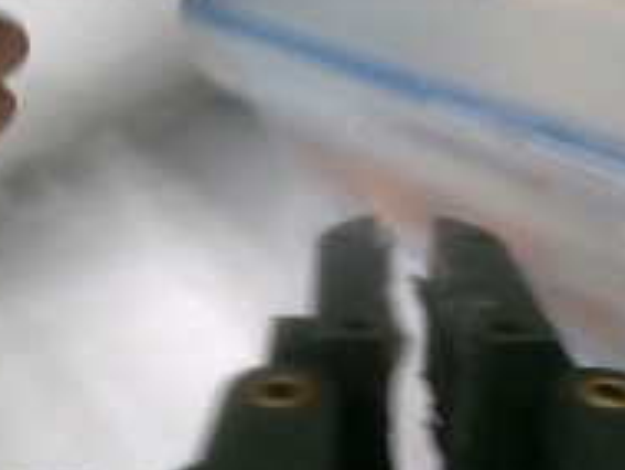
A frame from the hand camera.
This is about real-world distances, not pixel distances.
The segment joining the spot at (x=140, y=233) and the spot at (x=206, y=349) has a length of 60 millimeters.
The distance of the spot at (x=153, y=41) from the spot at (x=166, y=382) is about 178 millimeters.
The spot at (x=153, y=41) appears at a camera distance of 322 millimeters.
